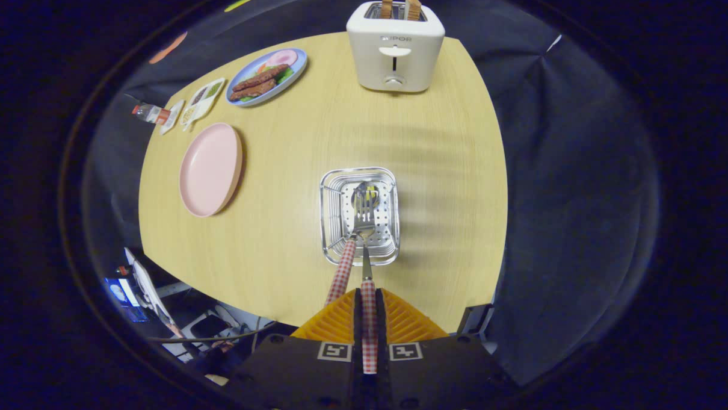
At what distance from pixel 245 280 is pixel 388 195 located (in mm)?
323

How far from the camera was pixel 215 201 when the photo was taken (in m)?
0.30

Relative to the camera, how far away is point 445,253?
268 mm

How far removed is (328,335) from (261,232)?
10.79 inches

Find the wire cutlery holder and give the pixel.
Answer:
(330, 222)

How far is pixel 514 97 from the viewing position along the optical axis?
0.51 m

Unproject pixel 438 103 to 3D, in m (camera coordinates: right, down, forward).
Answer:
(0.132, -0.212, 0.285)

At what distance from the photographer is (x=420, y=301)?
0.867ft

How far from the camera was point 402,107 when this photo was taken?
29.0cm

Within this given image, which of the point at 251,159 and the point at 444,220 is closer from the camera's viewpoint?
the point at 444,220

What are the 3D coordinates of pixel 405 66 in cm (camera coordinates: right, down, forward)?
(5.5, -22.7, 20.0)

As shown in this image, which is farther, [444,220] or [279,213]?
[279,213]

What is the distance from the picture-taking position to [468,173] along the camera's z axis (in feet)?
0.90

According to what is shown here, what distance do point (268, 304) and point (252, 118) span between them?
42.6 cm

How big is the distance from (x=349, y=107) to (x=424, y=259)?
1.021ft

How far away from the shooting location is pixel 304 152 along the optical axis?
0.30 metres

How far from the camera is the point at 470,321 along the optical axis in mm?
242

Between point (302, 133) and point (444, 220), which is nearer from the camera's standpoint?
point (444, 220)
